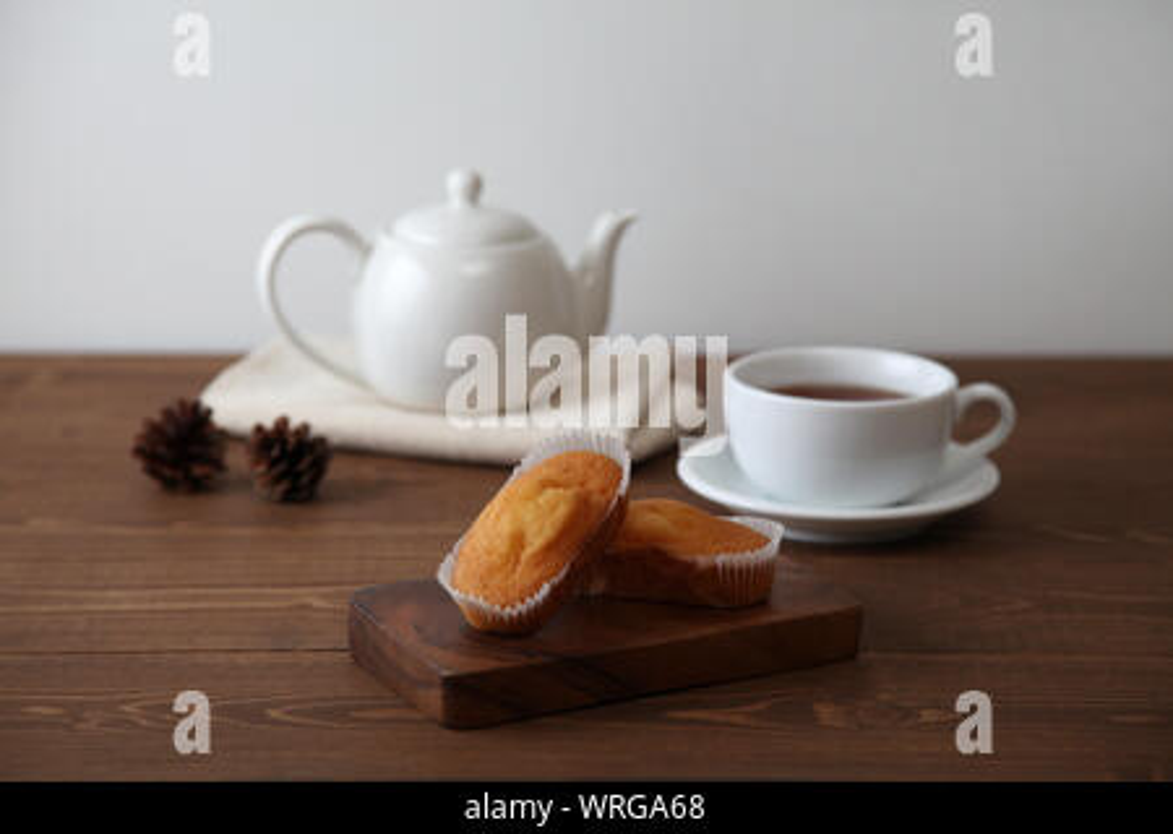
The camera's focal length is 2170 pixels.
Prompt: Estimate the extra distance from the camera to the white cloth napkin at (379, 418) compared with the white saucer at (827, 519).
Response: Seen from the camera, the white cloth napkin at (379, 418) lies further off than the white saucer at (827, 519) by about 0.161 m.

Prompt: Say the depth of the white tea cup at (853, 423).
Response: The white tea cup at (853, 423) appears at a camera distance of 0.948 m.

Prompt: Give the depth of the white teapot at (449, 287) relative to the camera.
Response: The z-distance from the camera to the white teapot at (449, 287) is 1.094 m.

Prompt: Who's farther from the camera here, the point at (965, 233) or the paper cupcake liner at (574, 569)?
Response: Out of the point at (965, 233) and the paper cupcake liner at (574, 569), the one further from the camera is the point at (965, 233).

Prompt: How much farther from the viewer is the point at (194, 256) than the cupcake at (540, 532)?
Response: From the camera, the point at (194, 256) is more distant than the cupcake at (540, 532) by 0.515 m.

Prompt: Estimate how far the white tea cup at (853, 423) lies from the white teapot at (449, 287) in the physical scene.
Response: distance from the white teapot at (449, 287) to the white tea cup at (853, 423) is roughly 0.246 m

